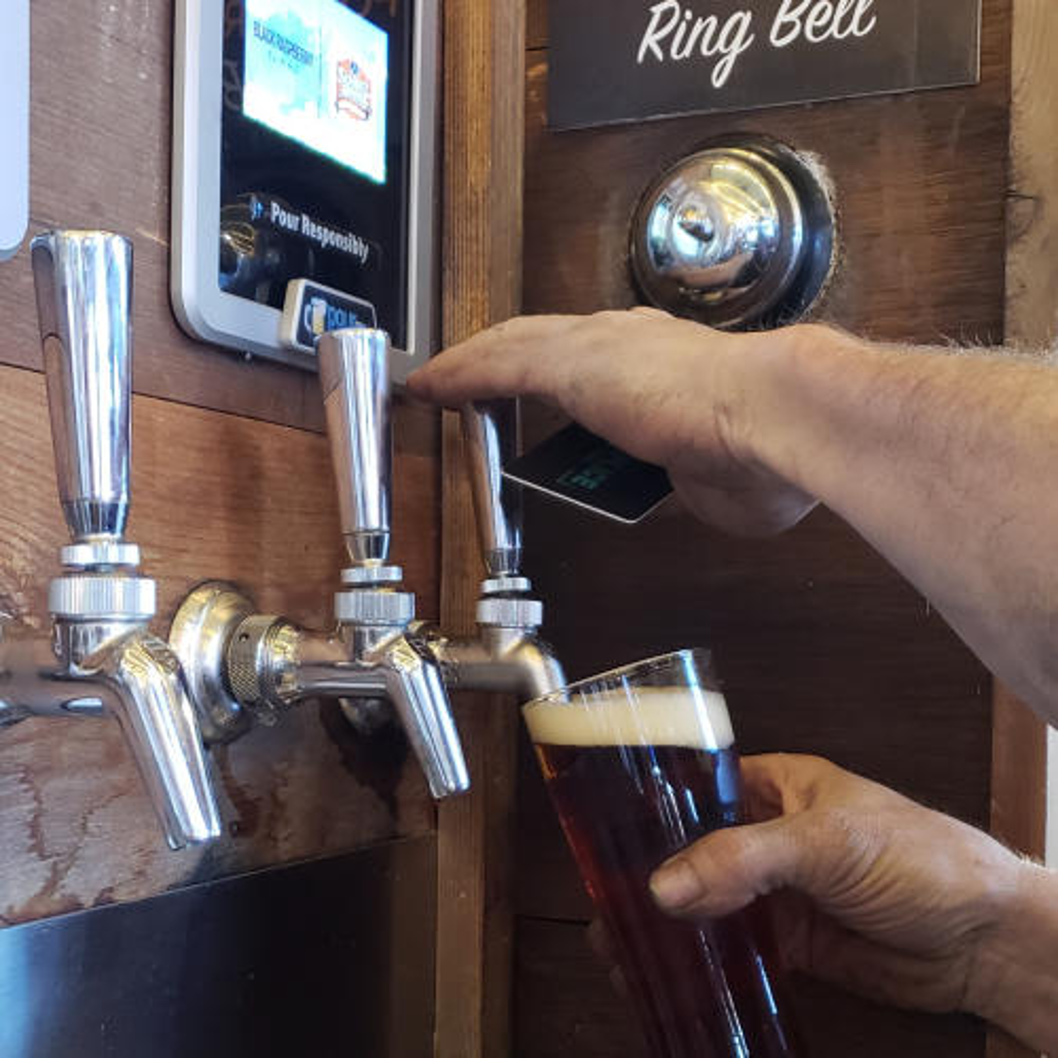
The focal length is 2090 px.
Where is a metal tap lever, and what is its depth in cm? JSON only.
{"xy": [98, 532], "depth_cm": 60.7}
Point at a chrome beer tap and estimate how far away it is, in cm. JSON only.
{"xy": [365, 599], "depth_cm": 71.0}
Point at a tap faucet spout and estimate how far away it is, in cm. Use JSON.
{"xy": [161, 735], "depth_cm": 60.0}
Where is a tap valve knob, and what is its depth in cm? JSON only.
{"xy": [87, 373], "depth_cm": 60.2}
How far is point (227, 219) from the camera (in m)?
0.74
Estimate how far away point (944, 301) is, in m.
0.84
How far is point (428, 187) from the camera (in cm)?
87.0
